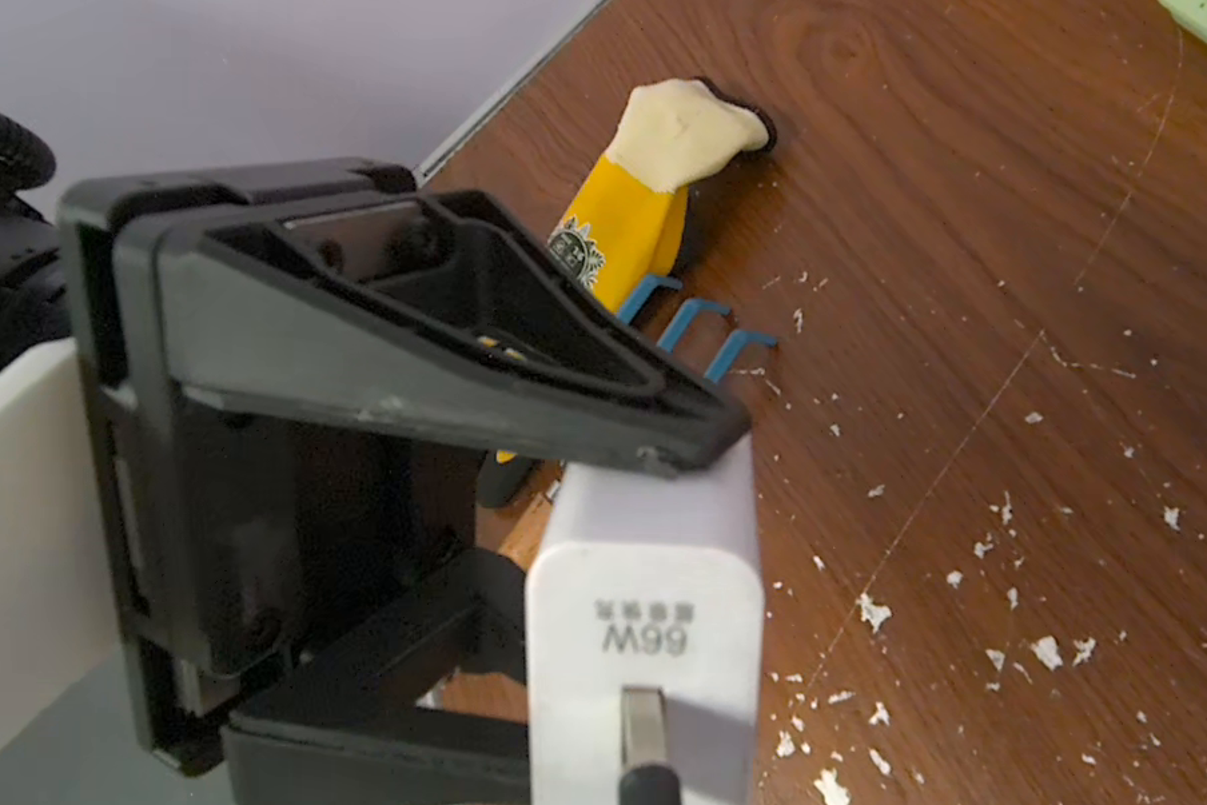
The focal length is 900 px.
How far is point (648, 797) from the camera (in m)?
0.095
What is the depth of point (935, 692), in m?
0.309
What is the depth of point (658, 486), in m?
0.119
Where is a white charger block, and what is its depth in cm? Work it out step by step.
Location: (641, 602)
Endpoints: (528, 664), (760, 656)
Size in pixels = sqrt((760 - 528)**2 + (664 - 656)**2) = 232 px
Real size ~ 2.9 cm
Distance from the camera = focal length * real size / size in pixels = 900 * 2.9 / 232 = 11.2 cm
